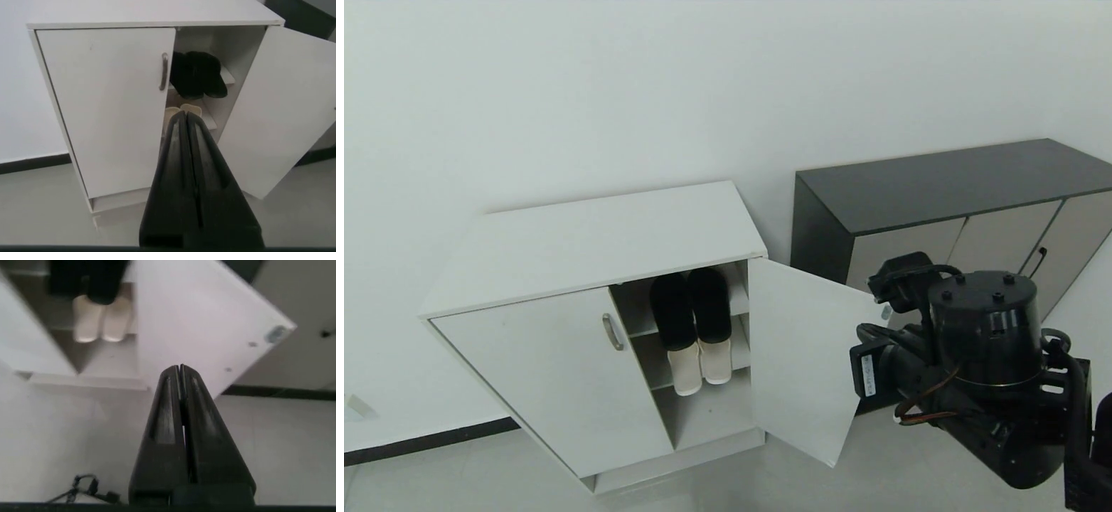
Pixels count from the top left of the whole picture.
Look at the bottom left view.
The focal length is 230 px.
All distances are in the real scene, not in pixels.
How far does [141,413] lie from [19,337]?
57.0 centimetres

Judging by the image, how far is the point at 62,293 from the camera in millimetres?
481

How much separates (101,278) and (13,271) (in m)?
0.214

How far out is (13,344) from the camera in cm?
71.4

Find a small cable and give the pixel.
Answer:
[84, 487]

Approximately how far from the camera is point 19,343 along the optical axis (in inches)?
27.83

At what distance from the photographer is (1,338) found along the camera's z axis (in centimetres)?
68.0

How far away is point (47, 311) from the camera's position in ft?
2.346

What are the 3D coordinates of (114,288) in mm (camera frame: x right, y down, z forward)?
(-119, -216, 501)

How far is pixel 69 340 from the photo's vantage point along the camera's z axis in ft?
3.063

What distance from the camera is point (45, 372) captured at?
3.056ft

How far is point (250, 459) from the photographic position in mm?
1056

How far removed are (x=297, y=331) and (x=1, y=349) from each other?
2.976 feet

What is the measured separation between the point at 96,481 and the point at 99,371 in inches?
18.05

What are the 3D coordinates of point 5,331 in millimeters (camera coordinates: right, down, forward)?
(-471, -157, 645)
